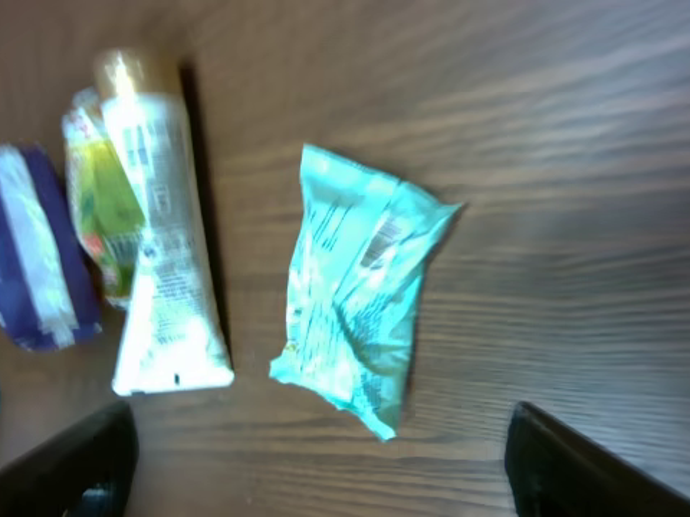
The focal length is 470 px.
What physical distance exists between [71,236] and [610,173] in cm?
30.8

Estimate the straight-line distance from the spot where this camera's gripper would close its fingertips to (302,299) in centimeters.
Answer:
13.9

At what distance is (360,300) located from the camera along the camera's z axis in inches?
8.52

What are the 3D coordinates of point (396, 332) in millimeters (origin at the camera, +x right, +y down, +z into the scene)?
(24, 36, 228)

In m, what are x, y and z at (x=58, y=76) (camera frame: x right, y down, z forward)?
(-0.225, -0.142, 0.349)

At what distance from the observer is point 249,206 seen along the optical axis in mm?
277

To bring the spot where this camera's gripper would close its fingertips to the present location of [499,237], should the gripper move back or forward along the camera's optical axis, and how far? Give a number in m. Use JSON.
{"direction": "forward", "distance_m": 0.112}

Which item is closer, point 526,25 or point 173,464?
point 526,25

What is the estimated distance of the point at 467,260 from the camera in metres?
0.217

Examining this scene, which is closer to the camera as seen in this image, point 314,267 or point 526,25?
point 526,25

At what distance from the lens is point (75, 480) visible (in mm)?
70

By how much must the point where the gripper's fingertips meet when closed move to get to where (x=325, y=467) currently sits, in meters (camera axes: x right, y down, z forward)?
(-0.007, 0.098, 0.200)

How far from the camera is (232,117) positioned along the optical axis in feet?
0.883

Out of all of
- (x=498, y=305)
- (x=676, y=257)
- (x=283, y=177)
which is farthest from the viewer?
(x=283, y=177)

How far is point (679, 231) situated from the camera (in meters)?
0.174

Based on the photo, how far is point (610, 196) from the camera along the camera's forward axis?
0.183 meters

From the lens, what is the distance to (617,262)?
187 mm

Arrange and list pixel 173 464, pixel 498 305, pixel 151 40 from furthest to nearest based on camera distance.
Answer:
pixel 173 464, pixel 151 40, pixel 498 305

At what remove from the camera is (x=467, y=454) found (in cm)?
24.0

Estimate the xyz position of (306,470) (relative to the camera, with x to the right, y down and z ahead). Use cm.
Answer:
(-2.5, 13.9, 30.3)

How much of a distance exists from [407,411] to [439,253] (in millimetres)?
90

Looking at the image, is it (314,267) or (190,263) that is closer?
(314,267)

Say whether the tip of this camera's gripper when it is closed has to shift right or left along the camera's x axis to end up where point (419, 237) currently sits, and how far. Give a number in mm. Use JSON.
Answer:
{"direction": "right", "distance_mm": 38}

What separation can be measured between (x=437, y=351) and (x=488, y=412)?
3.7 centimetres

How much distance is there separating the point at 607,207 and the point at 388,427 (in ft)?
0.450

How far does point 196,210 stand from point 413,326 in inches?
5.67

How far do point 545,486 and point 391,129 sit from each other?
0.172 m
